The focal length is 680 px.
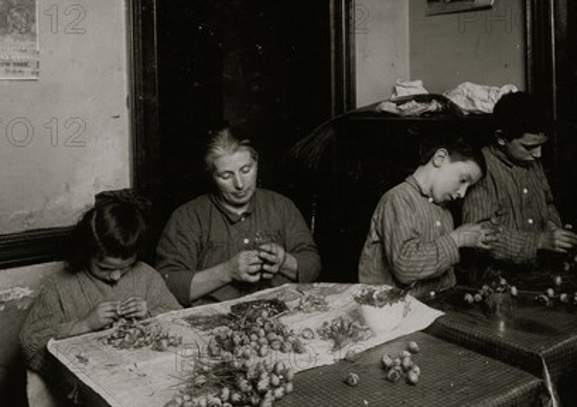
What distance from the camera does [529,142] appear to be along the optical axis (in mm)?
3242

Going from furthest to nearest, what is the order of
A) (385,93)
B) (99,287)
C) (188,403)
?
(385,93)
(99,287)
(188,403)

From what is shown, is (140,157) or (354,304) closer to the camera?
(354,304)

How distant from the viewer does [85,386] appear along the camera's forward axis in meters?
1.80

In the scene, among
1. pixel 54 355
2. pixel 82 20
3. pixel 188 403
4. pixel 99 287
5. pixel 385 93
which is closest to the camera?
pixel 188 403

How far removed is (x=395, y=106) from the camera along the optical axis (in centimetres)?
364

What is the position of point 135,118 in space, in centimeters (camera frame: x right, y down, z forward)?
(-73, -41, 328)

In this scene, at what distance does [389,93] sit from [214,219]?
1.74 metres

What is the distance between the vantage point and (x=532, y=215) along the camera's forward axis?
3386 mm

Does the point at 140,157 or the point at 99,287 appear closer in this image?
the point at 99,287

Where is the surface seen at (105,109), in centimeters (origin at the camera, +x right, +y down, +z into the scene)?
(-86, -44, 323)

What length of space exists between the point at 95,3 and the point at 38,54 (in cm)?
36

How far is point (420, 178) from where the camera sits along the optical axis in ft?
9.50

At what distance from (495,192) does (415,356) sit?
5.41 ft

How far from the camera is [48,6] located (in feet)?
9.93

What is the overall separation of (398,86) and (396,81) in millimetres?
238

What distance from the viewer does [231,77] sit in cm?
389

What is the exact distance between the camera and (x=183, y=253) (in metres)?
3.07

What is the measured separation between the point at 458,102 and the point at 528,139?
1.95ft

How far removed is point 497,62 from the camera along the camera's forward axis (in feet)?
12.3

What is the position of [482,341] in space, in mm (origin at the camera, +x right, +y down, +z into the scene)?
(591, 419, 2058)

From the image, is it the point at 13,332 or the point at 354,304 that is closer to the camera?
the point at 354,304

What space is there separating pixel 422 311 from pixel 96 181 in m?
1.73
